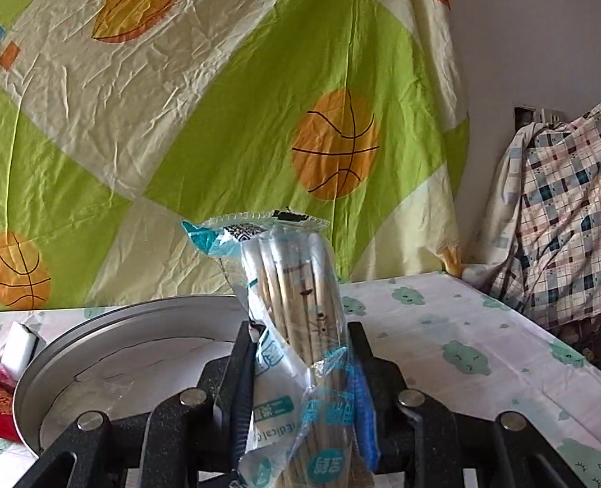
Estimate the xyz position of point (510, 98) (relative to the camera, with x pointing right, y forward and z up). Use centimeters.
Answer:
(41.8, 54.8, 28.8)

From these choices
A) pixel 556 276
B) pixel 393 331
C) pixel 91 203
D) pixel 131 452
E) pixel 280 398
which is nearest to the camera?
pixel 131 452

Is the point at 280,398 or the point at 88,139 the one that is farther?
the point at 88,139

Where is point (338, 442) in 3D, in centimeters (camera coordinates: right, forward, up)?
(1.1, 8.5, -5.6)

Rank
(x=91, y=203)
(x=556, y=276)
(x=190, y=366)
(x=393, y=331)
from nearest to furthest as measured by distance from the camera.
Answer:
(x=190, y=366) < (x=393, y=331) < (x=91, y=203) < (x=556, y=276)

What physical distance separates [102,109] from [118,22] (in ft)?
0.435

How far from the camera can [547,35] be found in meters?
0.522

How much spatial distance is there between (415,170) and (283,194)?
0.206 meters

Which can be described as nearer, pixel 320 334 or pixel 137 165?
pixel 320 334

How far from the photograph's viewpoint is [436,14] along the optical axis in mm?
442

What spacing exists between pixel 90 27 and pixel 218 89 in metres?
0.228

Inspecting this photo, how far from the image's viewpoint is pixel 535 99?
561 mm

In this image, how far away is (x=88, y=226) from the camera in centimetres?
44.0

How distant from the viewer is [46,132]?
1.246ft

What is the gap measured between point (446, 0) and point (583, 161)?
371 mm

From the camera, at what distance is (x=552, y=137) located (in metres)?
0.491

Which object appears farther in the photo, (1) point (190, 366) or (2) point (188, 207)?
(2) point (188, 207)

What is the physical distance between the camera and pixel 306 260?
0.108m

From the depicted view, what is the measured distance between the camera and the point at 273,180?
49.6 cm

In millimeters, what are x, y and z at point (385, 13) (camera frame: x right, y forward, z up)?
(134, 445, 363)

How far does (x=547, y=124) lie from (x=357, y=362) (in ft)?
2.283

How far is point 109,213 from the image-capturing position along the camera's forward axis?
17.46 inches

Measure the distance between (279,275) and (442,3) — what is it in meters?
0.581
